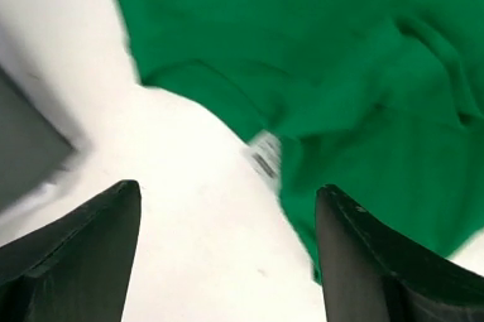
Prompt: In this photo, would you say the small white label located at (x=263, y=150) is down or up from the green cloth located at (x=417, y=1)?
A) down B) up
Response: A

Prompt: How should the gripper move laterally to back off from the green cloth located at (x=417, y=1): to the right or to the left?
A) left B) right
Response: A

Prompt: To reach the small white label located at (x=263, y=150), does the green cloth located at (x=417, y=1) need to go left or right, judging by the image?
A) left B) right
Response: A

